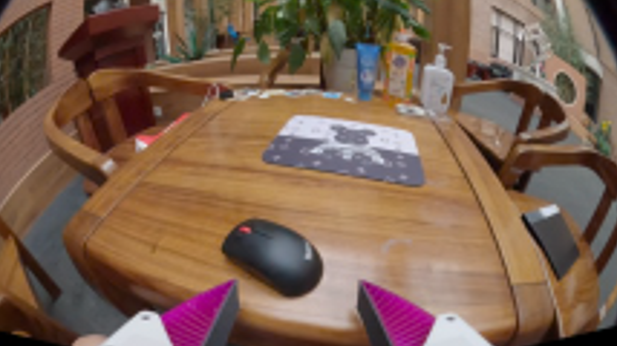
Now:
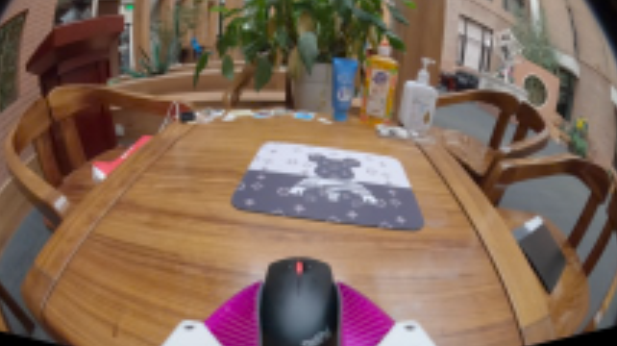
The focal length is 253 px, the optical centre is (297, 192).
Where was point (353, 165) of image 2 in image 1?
[369, 134]
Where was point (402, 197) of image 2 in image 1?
[408, 161]
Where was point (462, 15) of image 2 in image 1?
[494, 7]
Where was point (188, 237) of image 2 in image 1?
[224, 182]
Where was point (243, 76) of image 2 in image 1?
[278, 61]
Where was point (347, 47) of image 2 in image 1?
[375, 34]
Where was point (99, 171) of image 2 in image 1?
[142, 143]
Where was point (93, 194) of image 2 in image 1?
[142, 155]
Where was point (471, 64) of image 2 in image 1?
[505, 57]
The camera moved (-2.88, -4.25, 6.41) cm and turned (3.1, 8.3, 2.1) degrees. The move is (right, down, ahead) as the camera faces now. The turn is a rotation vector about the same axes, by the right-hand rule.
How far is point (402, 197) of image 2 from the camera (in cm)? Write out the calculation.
Match in image 1: (408, 161)
Lens distortion: too large to triangulate
Depth ≈ 34.7 cm
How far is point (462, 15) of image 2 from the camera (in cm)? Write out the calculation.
Match in image 1: (494, 7)
Lens distortion: too large to triangulate
Depth ≈ 476.4 cm
